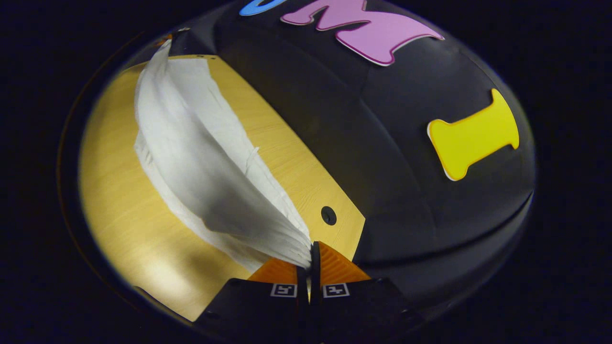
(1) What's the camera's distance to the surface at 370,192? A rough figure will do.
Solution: 41 cm
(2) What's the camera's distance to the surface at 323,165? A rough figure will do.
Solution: 45 cm
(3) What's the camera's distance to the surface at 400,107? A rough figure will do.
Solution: 24 cm
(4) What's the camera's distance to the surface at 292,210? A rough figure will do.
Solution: 27 cm
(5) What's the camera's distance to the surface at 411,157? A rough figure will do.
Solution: 29 cm
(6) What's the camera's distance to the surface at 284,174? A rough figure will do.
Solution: 33 cm
